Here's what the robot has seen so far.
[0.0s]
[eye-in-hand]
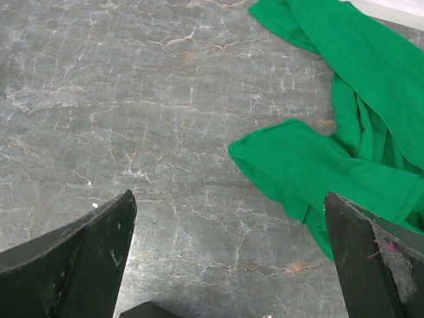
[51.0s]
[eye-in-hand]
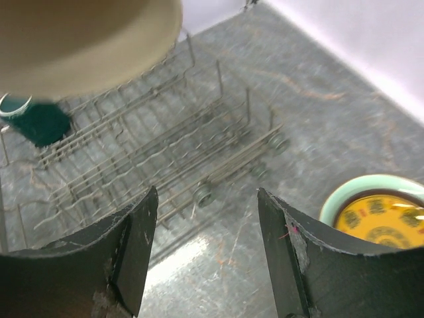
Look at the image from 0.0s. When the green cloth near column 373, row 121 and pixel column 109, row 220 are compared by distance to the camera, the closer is pixel column 109, row 220.
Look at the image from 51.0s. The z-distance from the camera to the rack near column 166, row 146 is 48.1 cm.
